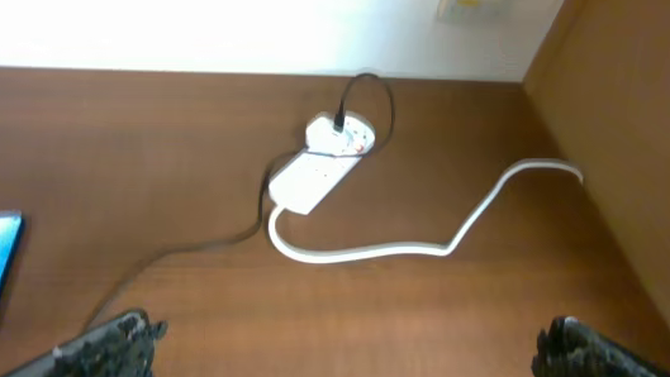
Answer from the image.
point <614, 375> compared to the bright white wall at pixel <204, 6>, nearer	point <614, 375>
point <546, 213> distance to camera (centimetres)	64
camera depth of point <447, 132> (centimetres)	74
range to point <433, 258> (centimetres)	57
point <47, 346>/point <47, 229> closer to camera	point <47, 346>
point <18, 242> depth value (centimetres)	52
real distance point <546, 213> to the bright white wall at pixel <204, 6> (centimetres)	65
